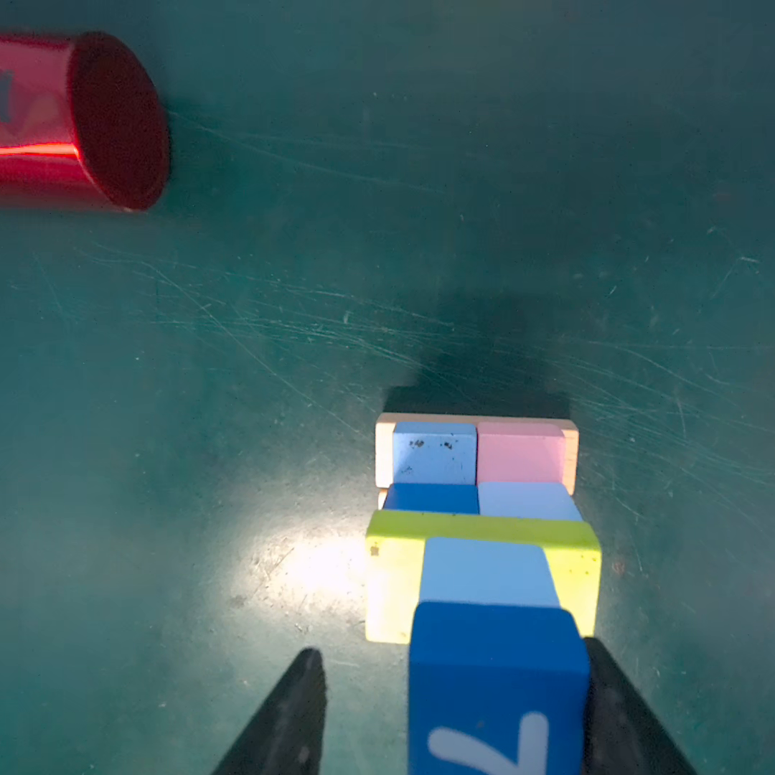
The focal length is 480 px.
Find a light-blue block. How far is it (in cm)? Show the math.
Pixel: (433, 450)
Endpoints: (392, 451), (475, 454)
Apparent span = √((475 - 392)² + (454 - 451)²) = 83 px
Real span ≈ 2.8 cm
Depth = focal length × real span / apparent span = 480 × 2.8 / 83 = 16.2 cm
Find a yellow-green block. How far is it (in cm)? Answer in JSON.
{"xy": [400, 530], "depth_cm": 12.7}
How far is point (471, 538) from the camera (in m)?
0.122
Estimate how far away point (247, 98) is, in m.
0.172
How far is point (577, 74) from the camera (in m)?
0.166
